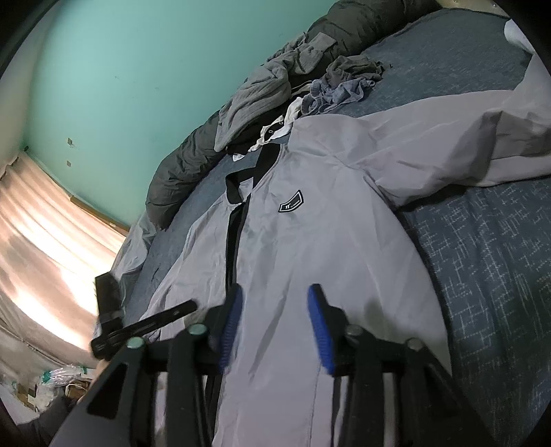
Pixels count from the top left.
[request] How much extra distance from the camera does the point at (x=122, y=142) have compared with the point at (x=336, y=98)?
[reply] 76.1 cm behind.
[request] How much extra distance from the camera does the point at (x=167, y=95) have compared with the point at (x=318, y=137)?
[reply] 63.1 cm behind.
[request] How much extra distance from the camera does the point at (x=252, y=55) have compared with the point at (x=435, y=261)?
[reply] 63.6 cm behind.
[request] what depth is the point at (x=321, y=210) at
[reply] I'd estimate 23.1 cm.
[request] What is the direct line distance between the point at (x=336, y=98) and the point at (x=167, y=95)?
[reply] 106.7 cm or so.
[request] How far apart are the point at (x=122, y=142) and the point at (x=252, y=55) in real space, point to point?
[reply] Estimated: 107.2 cm.
